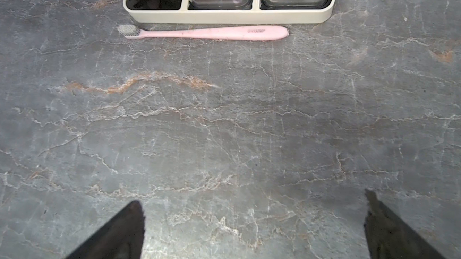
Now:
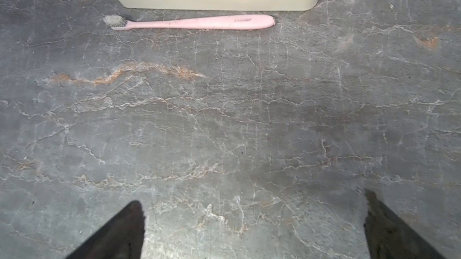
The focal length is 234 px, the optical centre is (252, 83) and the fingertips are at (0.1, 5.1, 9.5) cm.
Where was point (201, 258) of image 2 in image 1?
out of view
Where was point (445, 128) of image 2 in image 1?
out of view
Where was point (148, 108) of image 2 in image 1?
[161, 118]
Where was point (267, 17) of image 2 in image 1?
[281, 28]
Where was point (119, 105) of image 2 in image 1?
[131, 114]
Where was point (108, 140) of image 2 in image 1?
[121, 150]
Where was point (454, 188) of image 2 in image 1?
out of view
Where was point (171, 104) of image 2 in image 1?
[184, 115]
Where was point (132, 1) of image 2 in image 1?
[145, 15]
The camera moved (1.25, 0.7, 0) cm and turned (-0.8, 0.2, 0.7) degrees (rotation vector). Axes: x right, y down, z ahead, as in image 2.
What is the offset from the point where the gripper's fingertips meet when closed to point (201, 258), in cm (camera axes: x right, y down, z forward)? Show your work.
Same point in image 1: out of view, so can't triangulate
Estimated depth ≈ 19.1 cm
Right of the camera ≈ -4.2 cm
Down from the camera ≈ 13.4 cm
From the fingertips = (right, down, depth) − fingertips = (-4.2, 13.4, 19.1) − (0.1, 5.1, 9.5) = (-4.3, 8.3, 9.6) cm
Between the fingers? no
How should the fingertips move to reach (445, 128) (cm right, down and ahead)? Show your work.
Same point in image 1: out of view, so can't triangulate
Estimated depth ≈ 19.9 cm
Right of the camera ≈ 16.5 cm
Down from the camera ≈ 3.5 cm
From the fingertips = (right, down, depth) − fingertips = (16.5, 3.5, 19.9) − (0.1, 5.1, 9.5) = (16.4, -1.6, 10.4) cm
Between the fingers? no
